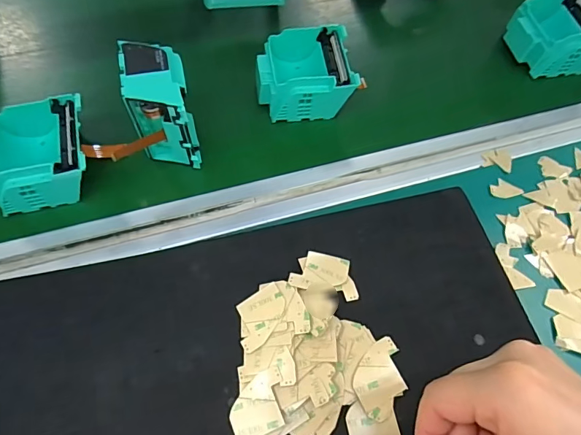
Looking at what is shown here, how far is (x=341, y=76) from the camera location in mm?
350

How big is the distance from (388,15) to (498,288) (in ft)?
1.007

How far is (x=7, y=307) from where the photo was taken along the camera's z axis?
10.55 inches

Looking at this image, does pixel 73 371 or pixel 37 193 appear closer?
pixel 73 371

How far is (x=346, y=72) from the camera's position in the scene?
1.148 ft

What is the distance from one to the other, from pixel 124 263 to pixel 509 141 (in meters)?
0.324

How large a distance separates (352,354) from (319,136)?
0.637ft

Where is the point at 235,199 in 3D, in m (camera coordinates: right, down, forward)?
(-0.042, -0.014, 0.324)

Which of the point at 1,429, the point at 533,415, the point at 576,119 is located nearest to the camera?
the point at 533,415

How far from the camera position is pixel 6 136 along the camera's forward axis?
316 mm

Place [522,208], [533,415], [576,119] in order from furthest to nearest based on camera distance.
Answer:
[576,119] > [522,208] > [533,415]

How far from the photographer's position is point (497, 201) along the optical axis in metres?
0.334

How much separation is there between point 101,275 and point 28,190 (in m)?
0.083

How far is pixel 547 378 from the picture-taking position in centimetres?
16.8

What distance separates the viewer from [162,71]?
0.289 meters

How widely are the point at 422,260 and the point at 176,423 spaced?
0.624 ft

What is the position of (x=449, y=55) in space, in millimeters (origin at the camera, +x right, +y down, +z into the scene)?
(158, -161, 418)

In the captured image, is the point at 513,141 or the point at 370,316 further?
the point at 513,141

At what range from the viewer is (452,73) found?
1.367ft

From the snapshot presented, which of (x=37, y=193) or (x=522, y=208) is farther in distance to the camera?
(x=522, y=208)

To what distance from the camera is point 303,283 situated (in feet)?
0.908

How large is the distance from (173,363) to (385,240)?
0.539ft

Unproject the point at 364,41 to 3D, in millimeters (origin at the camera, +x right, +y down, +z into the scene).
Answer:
(81, -192, 458)
